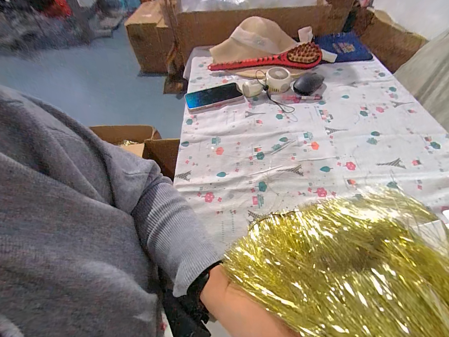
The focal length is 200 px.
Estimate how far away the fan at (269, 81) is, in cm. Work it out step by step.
Edge pixels: (237, 85), (292, 78)
True span across the view ≈ 15.0 cm
Span in pixels = √((292 − 237)² + (85 − 78)²) = 55 px
Distance from the camera = focal length × true span ÷ span in pixels = 200 × 15.0 ÷ 55 = 54.5 cm
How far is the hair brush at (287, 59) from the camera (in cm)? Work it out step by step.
Edge pixels: (211, 71), (319, 47)
True span across the view ≈ 34.0 cm
Span in pixels = √((319 − 211)² + (71 − 47)²) = 111 px
Distance from the camera = focal length × true span ÷ span in pixels = 200 × 34.0 ÷ 111 = 61.3 cm
